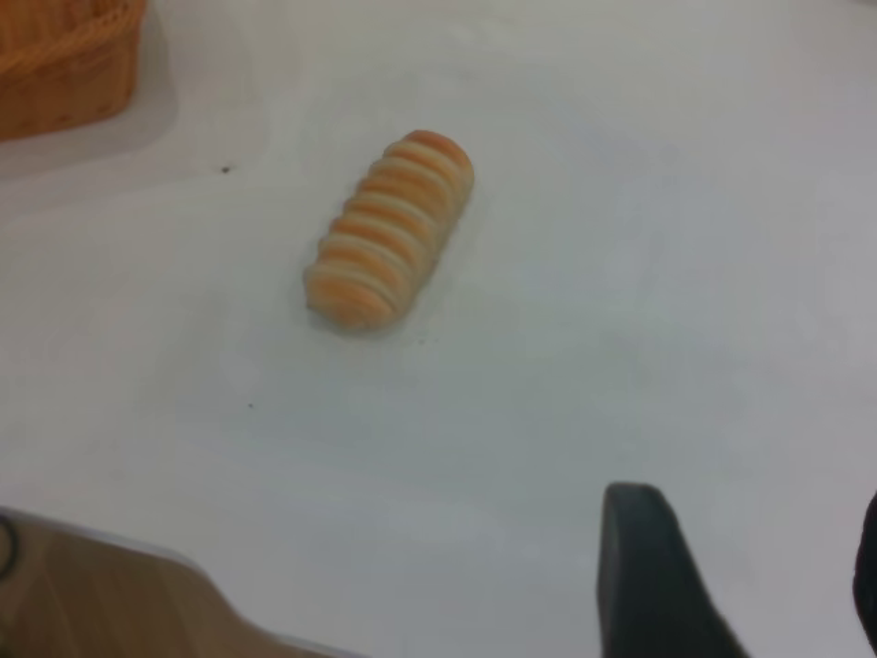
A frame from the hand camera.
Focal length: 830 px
open gripper how much for the bread, in mm? 63
How far away from the viewer does the bread sit, in mm? 471
